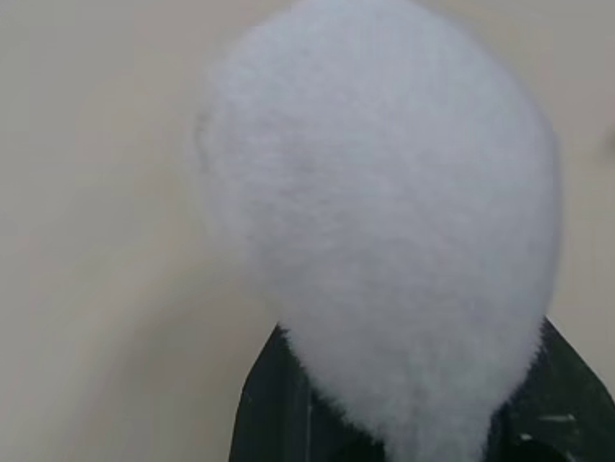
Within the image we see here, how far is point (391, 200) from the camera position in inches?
2.51

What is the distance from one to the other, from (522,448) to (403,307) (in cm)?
1.7

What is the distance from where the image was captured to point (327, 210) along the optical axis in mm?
65

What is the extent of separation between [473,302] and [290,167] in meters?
0.023

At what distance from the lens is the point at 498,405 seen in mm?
62

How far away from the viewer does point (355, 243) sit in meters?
0.064

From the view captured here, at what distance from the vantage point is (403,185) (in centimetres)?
6.4

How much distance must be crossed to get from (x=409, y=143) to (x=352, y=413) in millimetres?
28

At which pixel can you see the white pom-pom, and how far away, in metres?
(377,228), 0.064 metres

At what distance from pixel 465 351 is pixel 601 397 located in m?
0.015

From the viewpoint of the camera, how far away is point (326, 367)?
6.4 cm

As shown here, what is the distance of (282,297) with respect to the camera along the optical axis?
0.220 feet

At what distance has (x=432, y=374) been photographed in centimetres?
6.2

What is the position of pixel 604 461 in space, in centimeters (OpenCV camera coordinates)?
(2.7, 2.1, 5.8)

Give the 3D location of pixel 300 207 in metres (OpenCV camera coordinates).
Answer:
(-0.001, -0.002, 0.067)
